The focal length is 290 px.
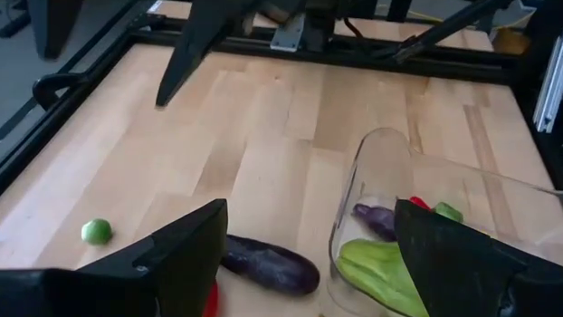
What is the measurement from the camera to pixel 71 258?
1.074ft

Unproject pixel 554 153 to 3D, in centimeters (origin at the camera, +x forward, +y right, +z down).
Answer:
(40.9, 39.1, -0.7)

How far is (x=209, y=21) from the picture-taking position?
6.29 inches

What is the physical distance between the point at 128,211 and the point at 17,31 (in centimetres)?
245.3

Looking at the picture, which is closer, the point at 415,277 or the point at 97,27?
the point at 415,277

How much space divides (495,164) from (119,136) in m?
0.544

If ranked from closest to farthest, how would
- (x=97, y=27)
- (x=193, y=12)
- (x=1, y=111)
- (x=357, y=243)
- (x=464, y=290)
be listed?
(x=464, y=290) → (x=193, y=12) → (x=357, y=243) → (x=1, y=111) → (x=97, y=27)

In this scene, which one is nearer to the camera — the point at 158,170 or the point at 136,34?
the point at 158,170

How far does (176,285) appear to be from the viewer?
68 millimetres

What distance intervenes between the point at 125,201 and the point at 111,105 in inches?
7.59

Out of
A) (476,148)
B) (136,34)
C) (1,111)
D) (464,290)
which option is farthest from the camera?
(1,111)

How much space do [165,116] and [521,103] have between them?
58.4 centimetres

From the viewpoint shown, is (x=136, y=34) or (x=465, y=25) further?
(x=136, y=34)

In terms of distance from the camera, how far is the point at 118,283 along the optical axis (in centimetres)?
4.8

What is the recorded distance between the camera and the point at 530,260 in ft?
0.204

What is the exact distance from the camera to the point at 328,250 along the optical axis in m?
0.331

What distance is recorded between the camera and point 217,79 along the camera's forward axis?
51.7cm

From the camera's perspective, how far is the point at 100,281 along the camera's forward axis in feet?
0.145

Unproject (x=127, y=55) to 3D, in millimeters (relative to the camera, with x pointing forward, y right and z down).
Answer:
(561, -294, -195)

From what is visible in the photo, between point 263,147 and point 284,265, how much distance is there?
0.188m

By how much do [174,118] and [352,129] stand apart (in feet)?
0.906

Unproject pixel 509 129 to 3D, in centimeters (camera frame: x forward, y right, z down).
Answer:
(44.3, 35.2, -4.5)

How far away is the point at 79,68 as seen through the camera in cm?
49.8
